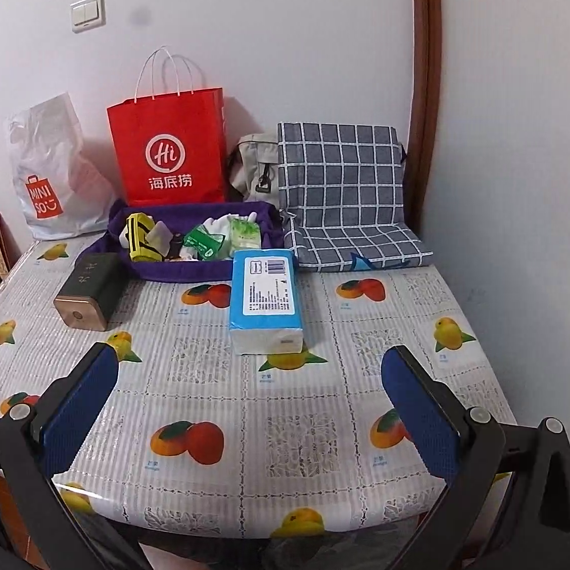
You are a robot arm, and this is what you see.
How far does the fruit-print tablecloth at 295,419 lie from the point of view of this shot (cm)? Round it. 32 centimeters
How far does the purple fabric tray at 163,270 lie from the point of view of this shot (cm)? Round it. 50 centimeters
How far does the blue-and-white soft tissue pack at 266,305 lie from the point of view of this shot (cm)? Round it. 39 centimeters
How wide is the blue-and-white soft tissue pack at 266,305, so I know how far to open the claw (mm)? 88 millimeters
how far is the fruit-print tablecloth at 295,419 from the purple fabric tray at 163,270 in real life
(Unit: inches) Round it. 12 inches
